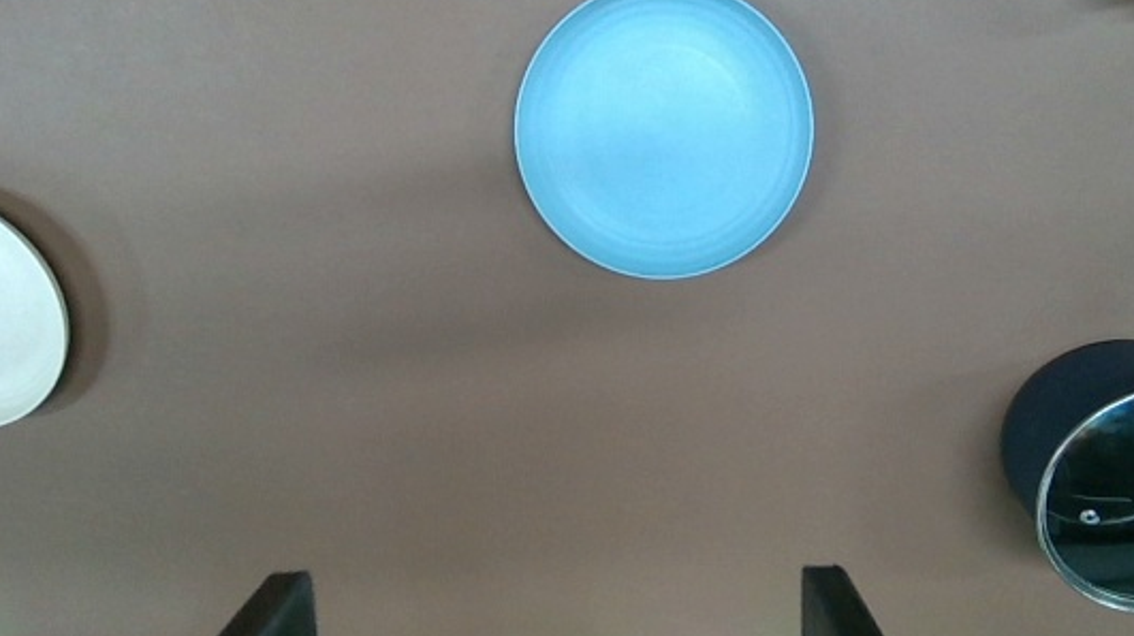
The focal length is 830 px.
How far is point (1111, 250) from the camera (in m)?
0.562
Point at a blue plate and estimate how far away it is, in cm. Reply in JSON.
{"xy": [665, 120], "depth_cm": 56.3}
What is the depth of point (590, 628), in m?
0.689
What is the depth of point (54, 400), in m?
0.670
